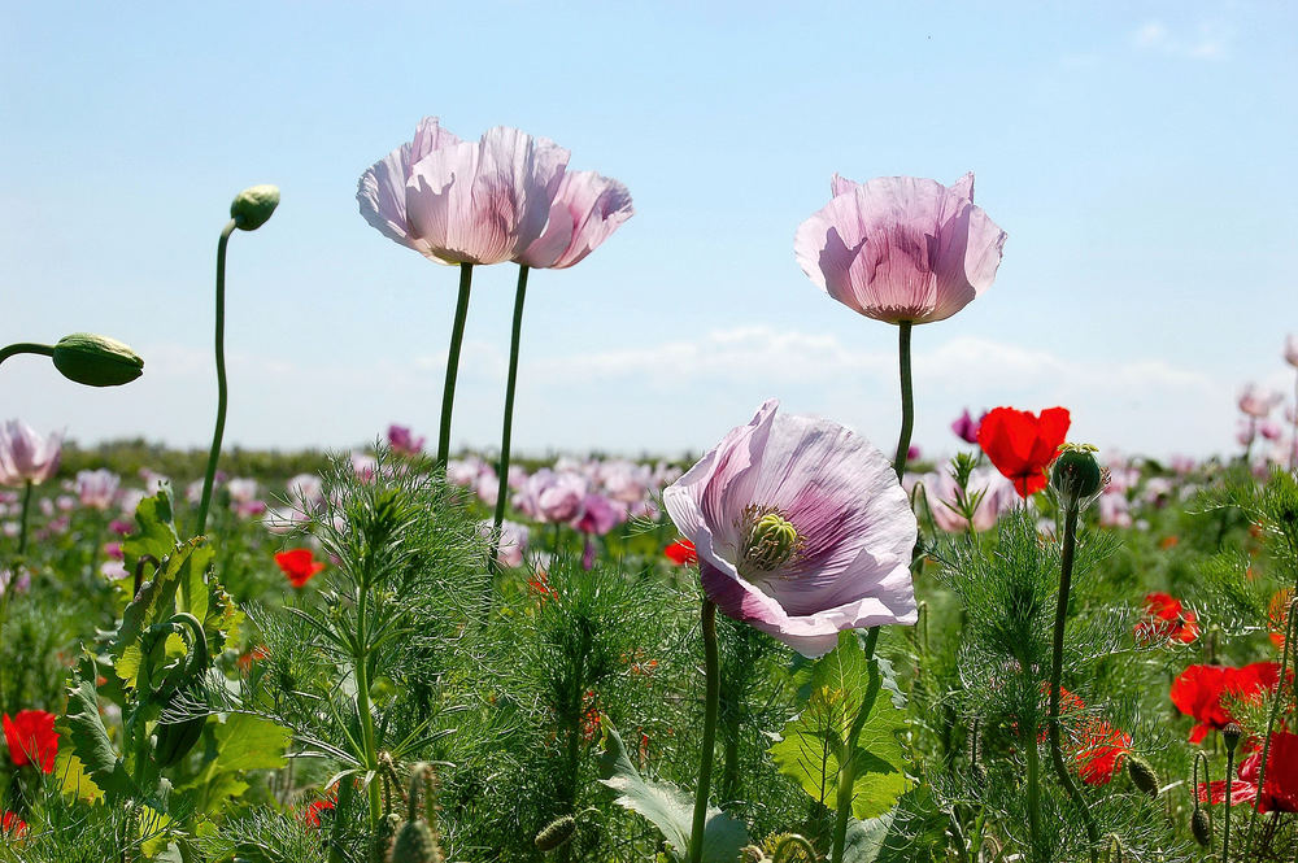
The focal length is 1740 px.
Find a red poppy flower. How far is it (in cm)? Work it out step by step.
Pixel: (1216, 687)
Opposite edges: (1177, 709), (1279, 668)
Size in pixels = √((1279 − 1177)² + (709 − 668)²) = 110 px
Physical size ≈ 5.5 cm
Depth = focal length × physical size ÷ size in pixels = 1740 × 5.5 ÷ 110 = 87.0 cm
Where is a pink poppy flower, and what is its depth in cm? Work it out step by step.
Pixel: (798, 530)
Opposite edges: (708, 454), (913, 620)
Size in pixels = √((913 − 708)² + (620 − 454)²) = 264 px
Physical size ≈ 9.4 cm
Depth = focal length × physical size ÷ size in pixels = 1740 × 9.4 ÷ 264 = 62.0 cm
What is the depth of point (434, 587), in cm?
65.7
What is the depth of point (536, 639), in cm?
71.4
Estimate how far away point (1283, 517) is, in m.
0.831
